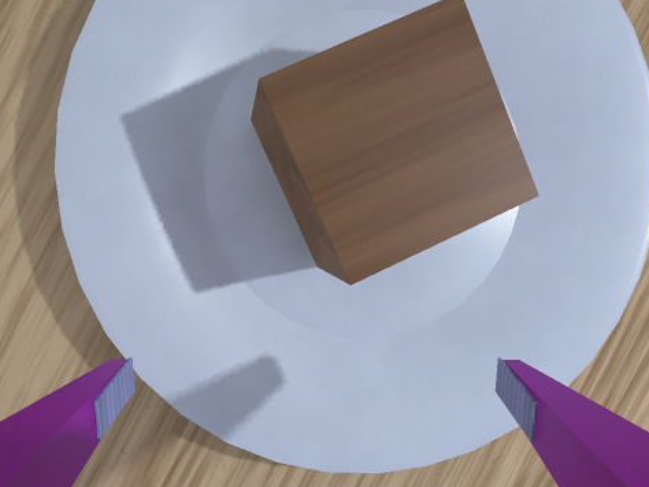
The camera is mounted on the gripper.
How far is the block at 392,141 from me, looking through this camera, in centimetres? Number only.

15

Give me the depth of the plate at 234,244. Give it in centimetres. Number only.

20

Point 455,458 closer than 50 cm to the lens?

Yes.

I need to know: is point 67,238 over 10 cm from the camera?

Yes.

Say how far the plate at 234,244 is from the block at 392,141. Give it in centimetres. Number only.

8

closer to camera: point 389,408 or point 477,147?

point 477,147

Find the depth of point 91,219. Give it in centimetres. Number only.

18

